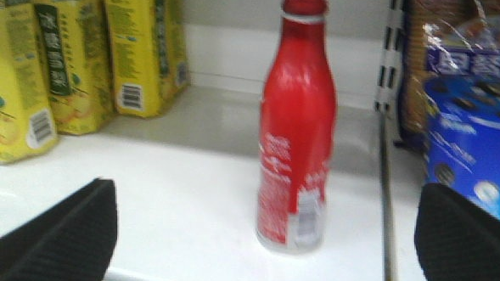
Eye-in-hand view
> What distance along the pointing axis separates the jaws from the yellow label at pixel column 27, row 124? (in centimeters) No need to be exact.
26 centimeters in the pointing direction.
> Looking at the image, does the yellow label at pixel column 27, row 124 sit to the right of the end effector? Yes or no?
No.
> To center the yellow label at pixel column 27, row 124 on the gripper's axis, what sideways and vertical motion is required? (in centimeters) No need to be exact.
It's 22 centimeters to the left and 8 centimeters down in the gripper's frame.
